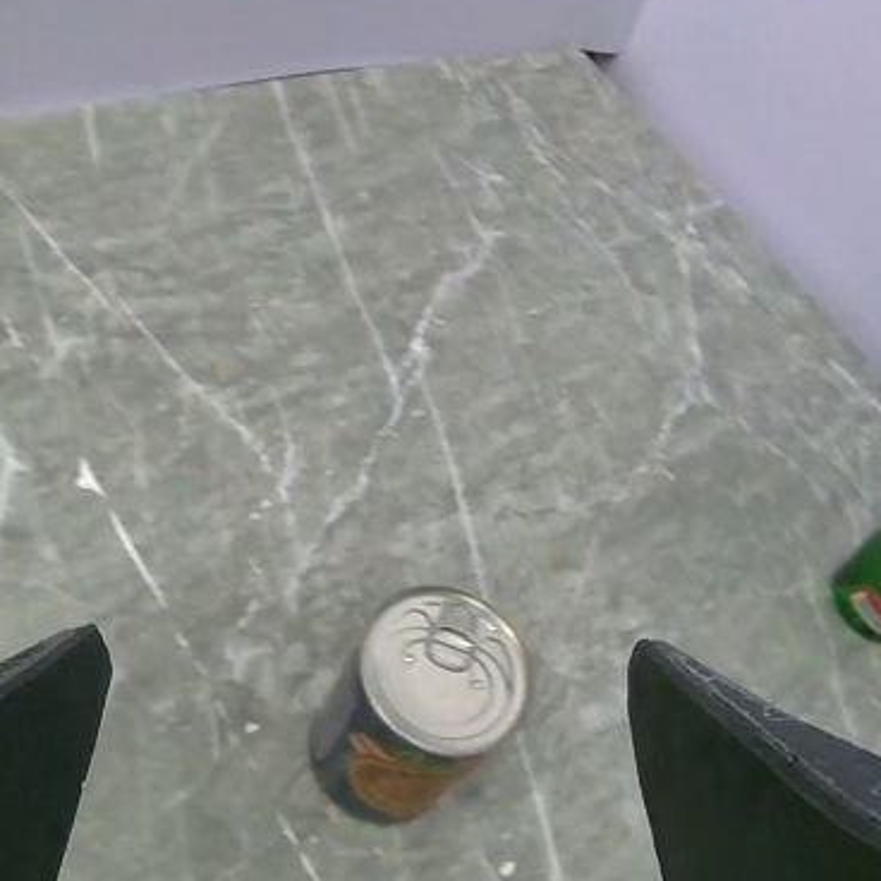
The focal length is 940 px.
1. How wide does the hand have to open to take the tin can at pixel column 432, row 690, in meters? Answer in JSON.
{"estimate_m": 0.065}
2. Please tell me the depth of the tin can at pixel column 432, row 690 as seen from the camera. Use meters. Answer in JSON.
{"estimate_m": 0.375}
